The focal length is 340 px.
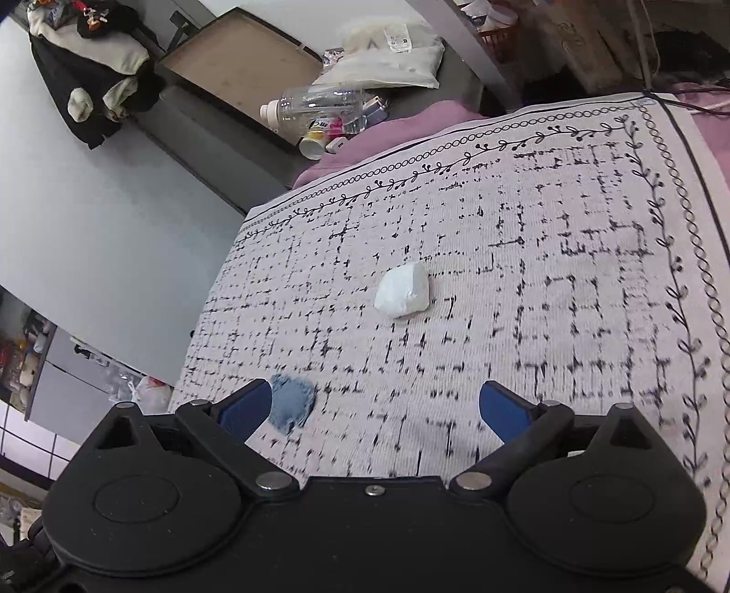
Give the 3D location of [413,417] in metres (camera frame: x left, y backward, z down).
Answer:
(-0.028, -0.240, 0.086)

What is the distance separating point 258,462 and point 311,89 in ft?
2.506

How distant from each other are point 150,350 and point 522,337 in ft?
4.891

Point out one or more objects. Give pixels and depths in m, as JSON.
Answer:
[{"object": "cloth", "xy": [546, 255], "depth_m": 0.238}]

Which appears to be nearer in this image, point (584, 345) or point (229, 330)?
point (584, 345)

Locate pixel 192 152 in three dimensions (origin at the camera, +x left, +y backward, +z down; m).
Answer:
(0.813, -1.260, -0.665)

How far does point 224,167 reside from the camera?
1.324m

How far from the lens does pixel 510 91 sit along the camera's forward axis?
0.506 meters

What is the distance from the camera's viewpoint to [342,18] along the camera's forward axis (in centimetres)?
65.2

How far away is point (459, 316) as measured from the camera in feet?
0.864

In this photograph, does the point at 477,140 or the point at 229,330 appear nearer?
the point at 477,140

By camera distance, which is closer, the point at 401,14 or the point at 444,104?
the point at 444,104

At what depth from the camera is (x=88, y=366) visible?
1766 millimetres

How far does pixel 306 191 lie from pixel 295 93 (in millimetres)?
281

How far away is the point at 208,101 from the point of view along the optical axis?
1.929 ft

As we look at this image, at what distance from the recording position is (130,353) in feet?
3.816

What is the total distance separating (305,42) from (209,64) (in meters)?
0.304

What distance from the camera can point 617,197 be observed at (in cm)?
22.1
